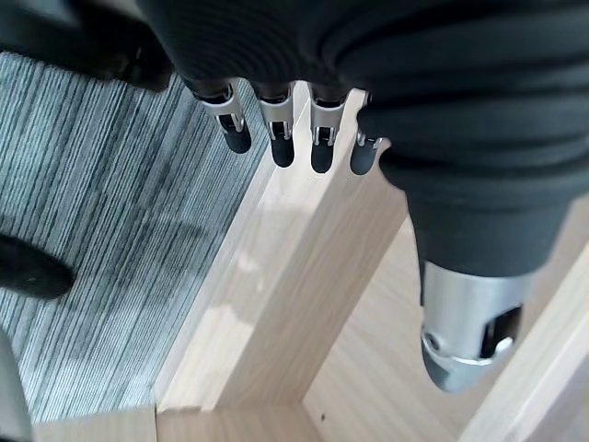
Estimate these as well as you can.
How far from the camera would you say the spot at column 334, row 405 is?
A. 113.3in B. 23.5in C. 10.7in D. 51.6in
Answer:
B
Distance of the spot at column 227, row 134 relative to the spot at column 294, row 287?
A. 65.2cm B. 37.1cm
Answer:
B
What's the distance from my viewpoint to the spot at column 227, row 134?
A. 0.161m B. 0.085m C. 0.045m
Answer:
A
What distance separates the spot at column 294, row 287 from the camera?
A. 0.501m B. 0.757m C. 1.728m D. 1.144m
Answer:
A
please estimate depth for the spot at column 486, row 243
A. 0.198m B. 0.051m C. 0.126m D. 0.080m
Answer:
B
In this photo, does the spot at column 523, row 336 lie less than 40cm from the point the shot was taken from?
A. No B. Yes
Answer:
B
